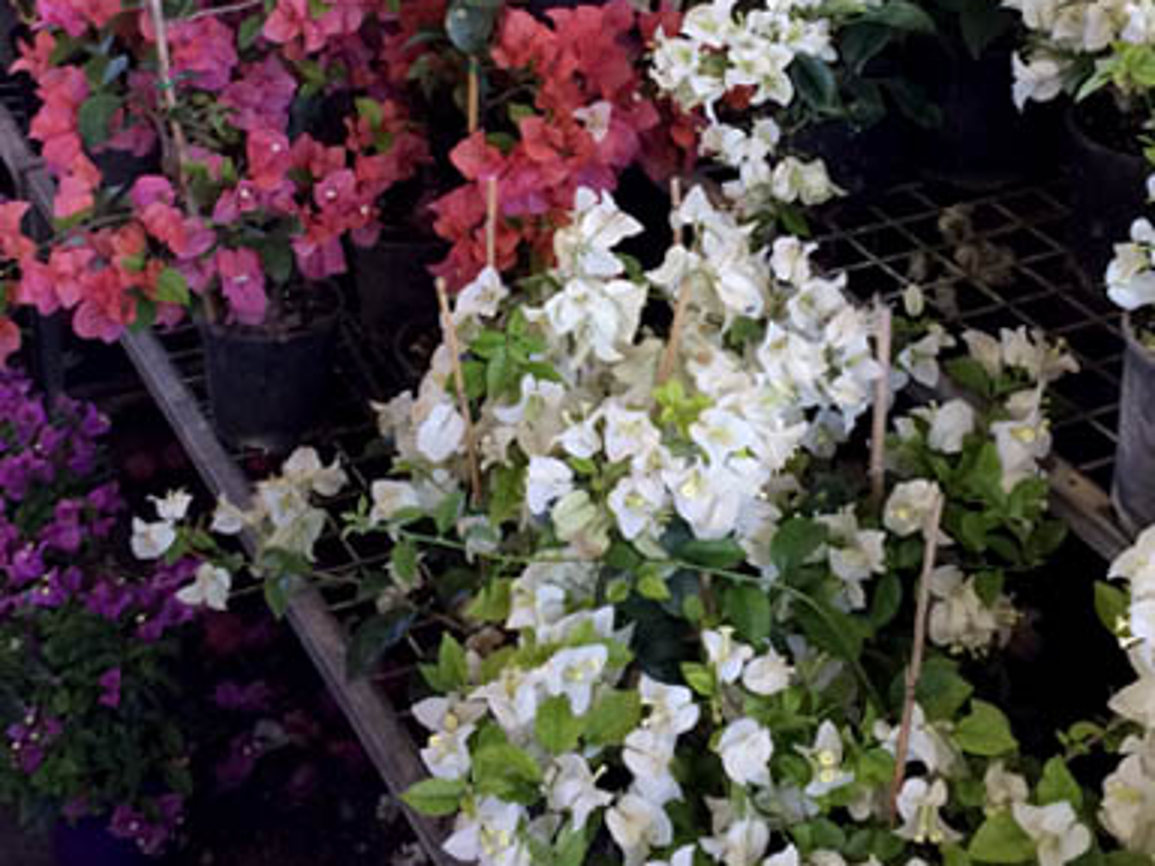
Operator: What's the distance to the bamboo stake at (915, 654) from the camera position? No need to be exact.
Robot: The bamboo stake at (915, 654) appears at a camera distance of 7 feet.
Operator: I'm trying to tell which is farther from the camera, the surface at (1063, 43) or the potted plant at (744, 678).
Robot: Of the surface at (1063, 43) and the potted plant at (744, 678), the more distant from the viewpoint is the surface at (1063, 43).
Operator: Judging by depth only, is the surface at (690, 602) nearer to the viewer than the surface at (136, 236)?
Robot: Yes.
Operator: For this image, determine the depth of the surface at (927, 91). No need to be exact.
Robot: Measured from the camera, the surface at (927, 91) is 10 feet away.
